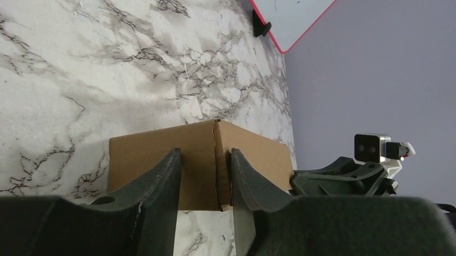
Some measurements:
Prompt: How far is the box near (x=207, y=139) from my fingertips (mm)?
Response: The box near (x=207, y=139) lies roughly 10 millimetres from the fingertips.

